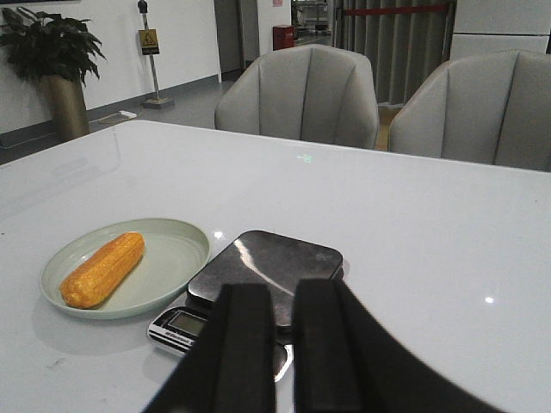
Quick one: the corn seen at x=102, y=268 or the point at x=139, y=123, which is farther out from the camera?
point at x=139, y=123

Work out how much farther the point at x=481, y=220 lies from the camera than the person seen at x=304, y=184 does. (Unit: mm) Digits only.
Can't see any person.

